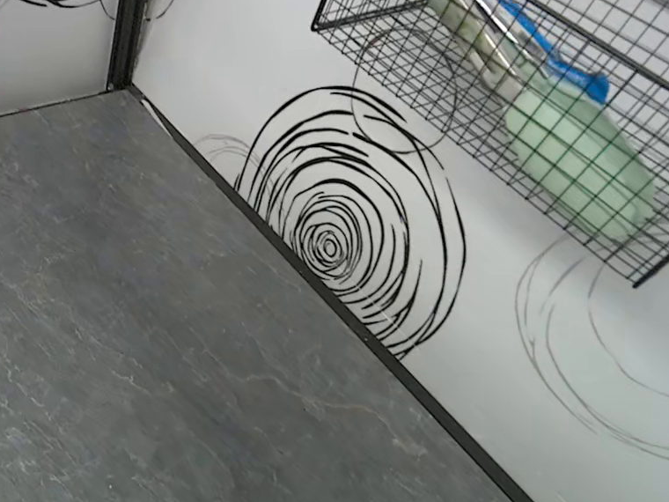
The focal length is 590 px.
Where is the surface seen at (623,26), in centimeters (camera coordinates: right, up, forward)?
(18.6, 14.6, 51.9)

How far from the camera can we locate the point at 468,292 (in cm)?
68.7

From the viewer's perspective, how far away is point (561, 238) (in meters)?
0.62

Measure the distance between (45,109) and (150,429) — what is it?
0.48m

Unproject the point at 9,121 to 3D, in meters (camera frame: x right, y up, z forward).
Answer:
(-0.429, 0.169, 0.712)

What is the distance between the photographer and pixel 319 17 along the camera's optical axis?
0.46 metres

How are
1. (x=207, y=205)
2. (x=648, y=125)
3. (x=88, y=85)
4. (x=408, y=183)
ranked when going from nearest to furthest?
1. (x=648, y=125)
2. (x=408, y=183)
3. (x=207, y=205)
4. (x=88, y=85)

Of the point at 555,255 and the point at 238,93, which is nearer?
the point at 555,255

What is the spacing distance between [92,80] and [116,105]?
0.321ft

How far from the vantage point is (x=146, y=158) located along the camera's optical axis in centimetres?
77.6

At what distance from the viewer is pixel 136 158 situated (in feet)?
2.52

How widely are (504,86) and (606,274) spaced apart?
256 mm

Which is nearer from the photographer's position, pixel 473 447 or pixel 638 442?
pixel 638 442

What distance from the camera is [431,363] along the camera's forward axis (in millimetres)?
730

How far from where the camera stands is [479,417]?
710 mm

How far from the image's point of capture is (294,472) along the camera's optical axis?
561 millimetres

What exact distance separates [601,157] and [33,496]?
446 mm

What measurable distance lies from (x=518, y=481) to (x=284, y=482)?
26.7 cm

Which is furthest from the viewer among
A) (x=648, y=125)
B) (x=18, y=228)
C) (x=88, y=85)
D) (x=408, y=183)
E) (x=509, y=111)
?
(x=88, y=85)

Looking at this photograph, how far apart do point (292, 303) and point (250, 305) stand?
5.4 centimetres

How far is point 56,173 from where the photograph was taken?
68.4 cm

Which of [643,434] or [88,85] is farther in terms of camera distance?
[88,85]

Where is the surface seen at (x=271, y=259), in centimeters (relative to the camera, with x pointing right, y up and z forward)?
(-8.2, -1.0, 74.2)
